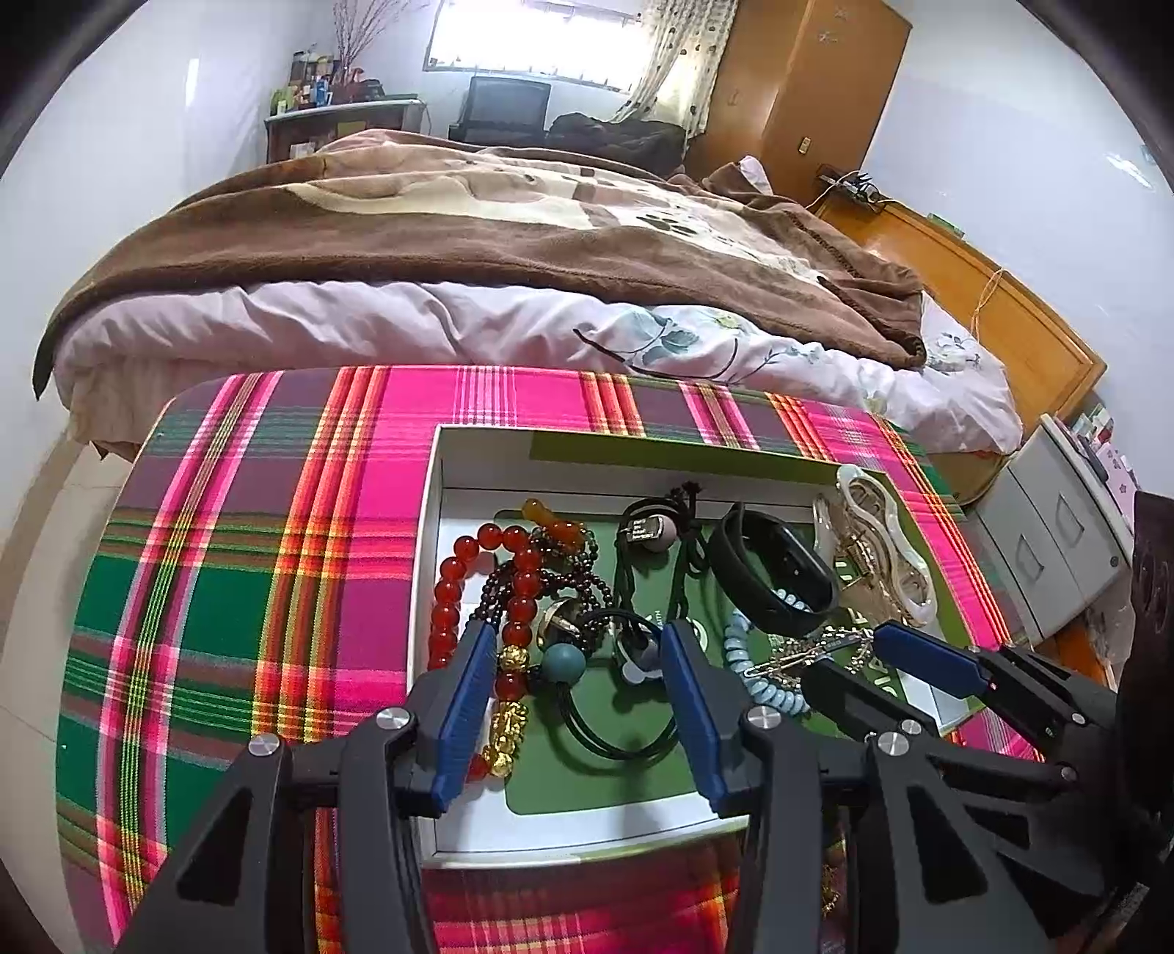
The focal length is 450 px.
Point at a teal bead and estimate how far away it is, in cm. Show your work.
Pixel: (564, 664)
Opposite edges: (542, 659), (586, 666)
Span in the image = √((586 - 542)² + (666 - 659)²) = 45 px
Physical span ≈ 1.3 cm
Distance from the camera = focal length × physical span / span in the image = 450 × 1.3 / 45 = 13.0 cm
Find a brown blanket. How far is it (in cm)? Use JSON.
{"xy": [385, 207], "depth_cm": 51.5}
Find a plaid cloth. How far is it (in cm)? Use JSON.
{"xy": [250, 577], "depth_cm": 13.8}
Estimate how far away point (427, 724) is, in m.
0.075
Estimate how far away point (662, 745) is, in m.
0.136
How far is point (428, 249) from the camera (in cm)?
43.7
